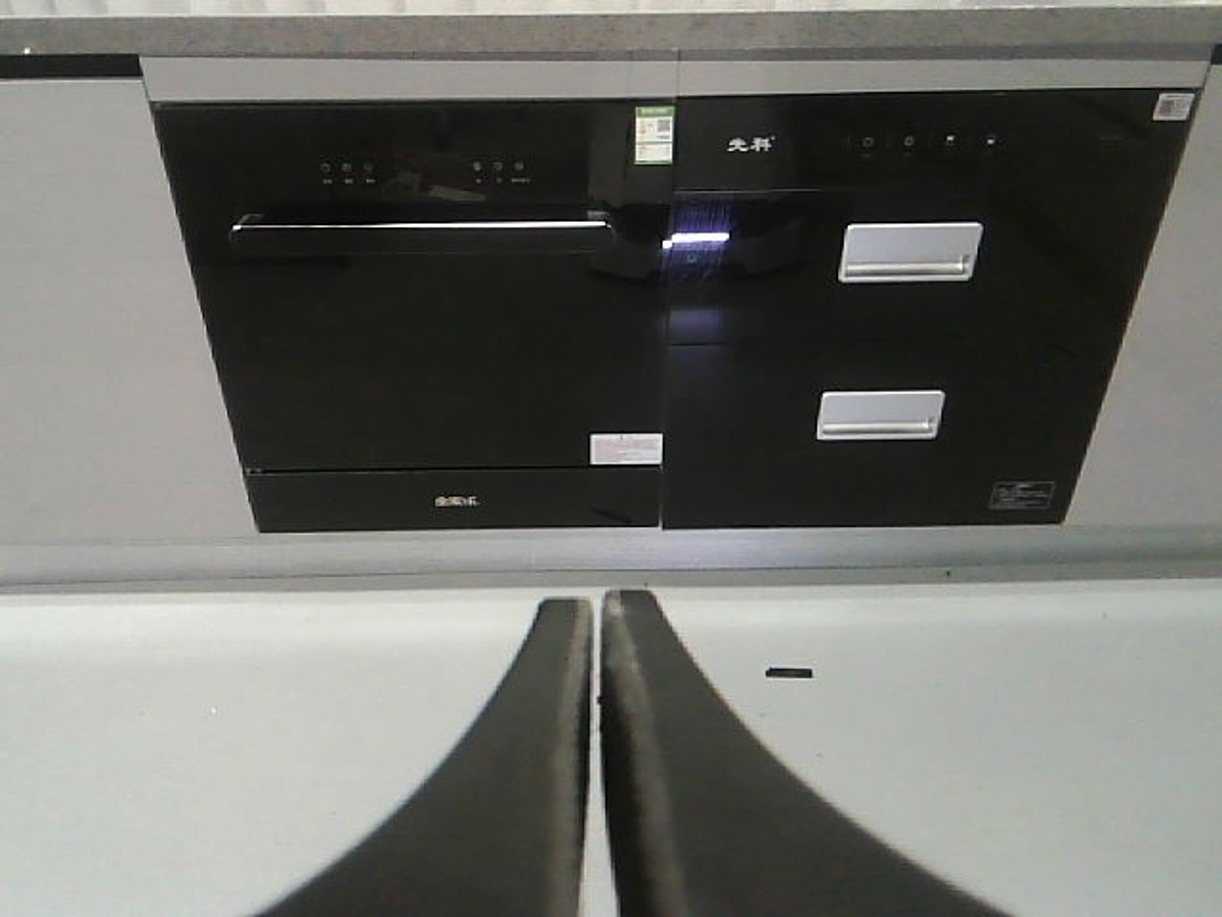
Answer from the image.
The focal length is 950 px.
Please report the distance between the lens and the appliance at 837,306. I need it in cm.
about 117.0 centimeters
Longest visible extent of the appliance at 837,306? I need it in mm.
about 1129 millimeters
